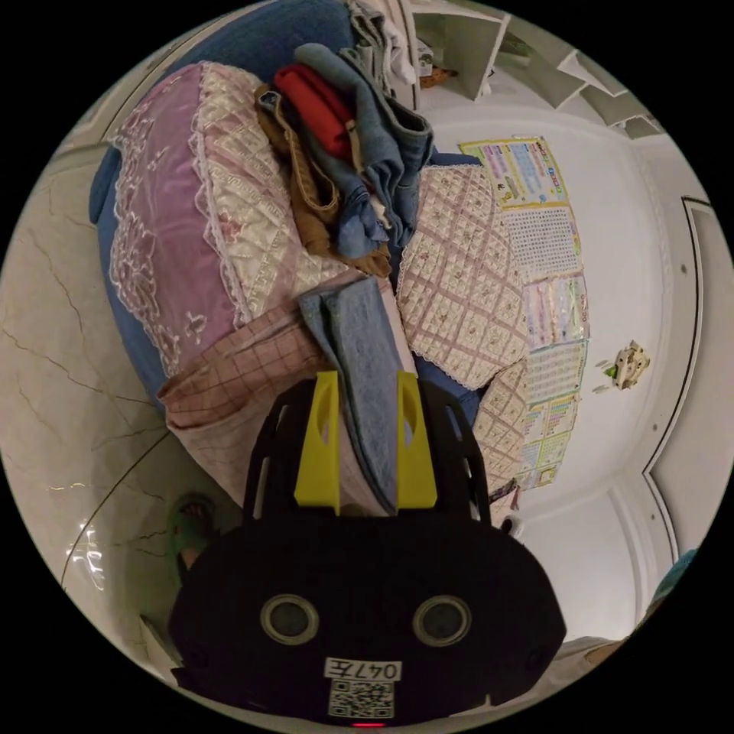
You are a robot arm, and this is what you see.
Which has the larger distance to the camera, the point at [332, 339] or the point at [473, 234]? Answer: The point at [473, 234]
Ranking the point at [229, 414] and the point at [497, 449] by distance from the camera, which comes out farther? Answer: The point at [497, 449]
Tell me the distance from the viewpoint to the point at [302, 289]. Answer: Approx. 26.5cm
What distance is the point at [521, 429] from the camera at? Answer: Approx. 137.7cm
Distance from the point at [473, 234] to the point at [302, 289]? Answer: Approx. 97.8cm
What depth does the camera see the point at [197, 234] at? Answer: Approx. 15.5cm
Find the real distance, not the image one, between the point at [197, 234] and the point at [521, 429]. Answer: Approx. 189.9cm
